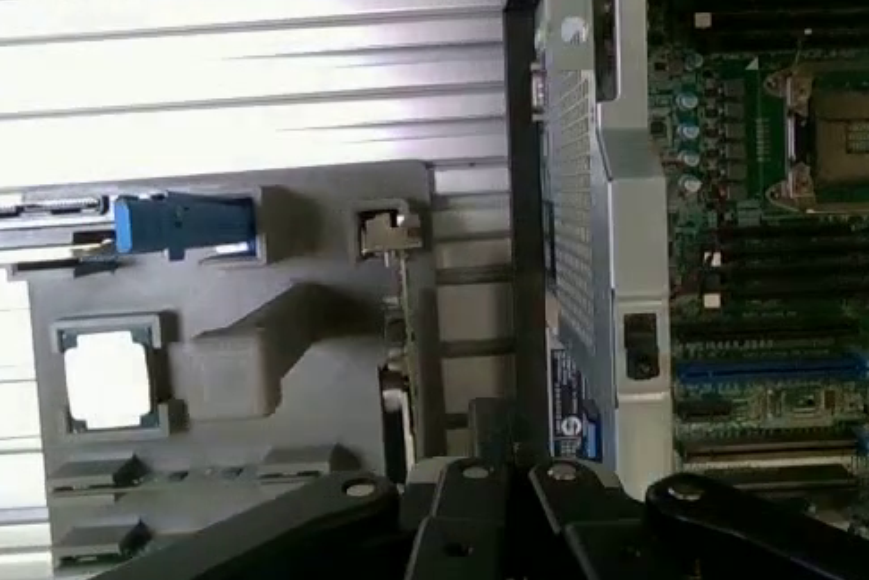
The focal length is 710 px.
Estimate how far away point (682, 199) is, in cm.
35.8
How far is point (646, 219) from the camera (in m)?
0.205
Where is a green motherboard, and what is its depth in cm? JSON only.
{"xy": [834, 95], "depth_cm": 35.4}
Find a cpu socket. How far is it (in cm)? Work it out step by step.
Location: (866, 151)
Edges: (860, 62), (863, 214)
Size in the image = √((863 - 860)² + (214 - 62)²) = 152 px
Actual size ≈ 7.7 cm
Distance = focal length × actual size / size in the image = 710 × 7.7 / 152 = 36.0 cm
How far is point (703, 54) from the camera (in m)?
0.355
